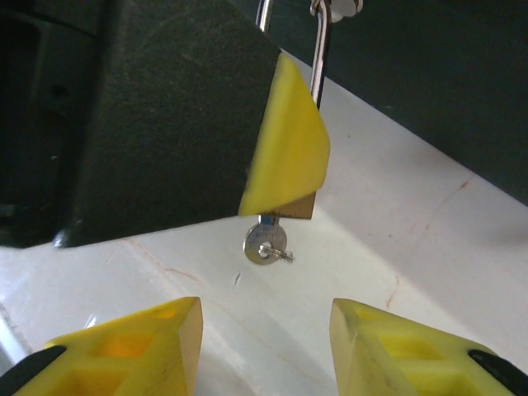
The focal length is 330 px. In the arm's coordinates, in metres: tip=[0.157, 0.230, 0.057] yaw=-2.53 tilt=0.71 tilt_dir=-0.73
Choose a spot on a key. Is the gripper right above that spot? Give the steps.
Key: pixel (265, 242)
Where the gripper would land: (286, 299)
Error right in the image ≈ -0.001 m
Error up in the image ≈ 0.021 m
Image right, in the arm's axes = (cos(yaw), sin(yaw)) = (cos(-2.53), sin(-2.53)) = (-0.819, -0.574)
Image up, in the arm's axes = (-sin(yaw), cos(yaw)) = (0.574, -0.819)
Move = error right * image right + error up * image up = -0.001 * (-0.819, -0.574) + 0.021 * (0.574, -0.819) = (0.013, -0.017) m
New position = tip + move = (0.157, 0.230) + (0.013, -0.017) = (0.170, 0.213) m
Distance to move = sqrt(0.013^2 + (-0.017)^2) = 0.021 m
Lined up (within 0.02 m)? 0.021 >= 0.02, so no
